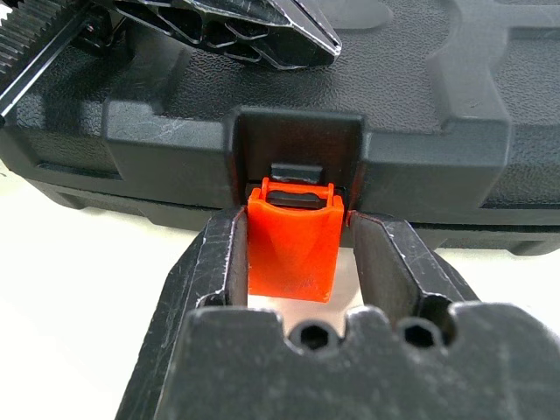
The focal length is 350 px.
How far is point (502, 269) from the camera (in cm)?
13.6
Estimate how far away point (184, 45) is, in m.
0.116
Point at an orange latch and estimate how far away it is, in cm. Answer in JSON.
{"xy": [294, 241], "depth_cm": 10.2}
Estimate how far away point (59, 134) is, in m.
0.104
